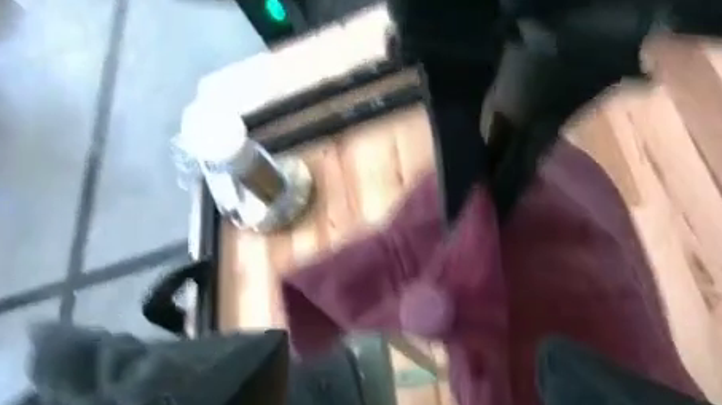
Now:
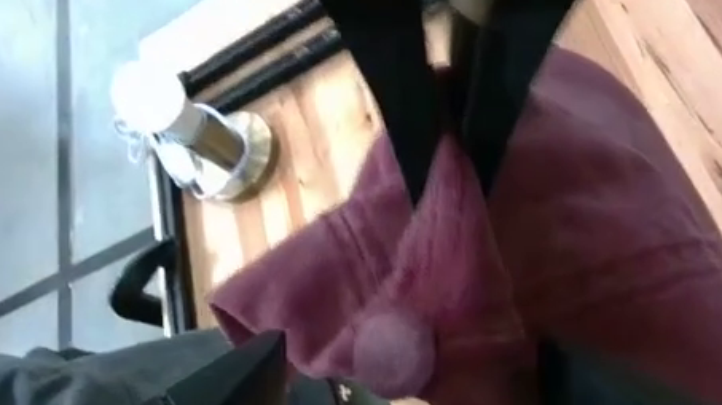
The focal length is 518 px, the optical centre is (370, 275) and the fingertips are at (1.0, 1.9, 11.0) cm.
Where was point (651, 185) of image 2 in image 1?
[613, 252]
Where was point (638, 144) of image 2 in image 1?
[609, 222]
